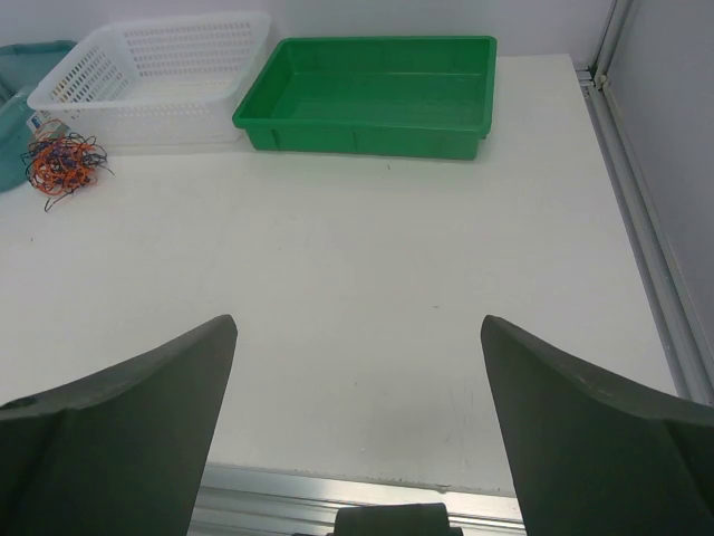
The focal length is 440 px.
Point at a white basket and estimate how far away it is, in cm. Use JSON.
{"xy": [164, 80], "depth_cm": 85.4}
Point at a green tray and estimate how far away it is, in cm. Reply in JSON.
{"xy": [365, 95], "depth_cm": 75.9}
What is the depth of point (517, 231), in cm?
55.4
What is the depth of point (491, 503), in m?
0.371
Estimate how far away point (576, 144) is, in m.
0.650
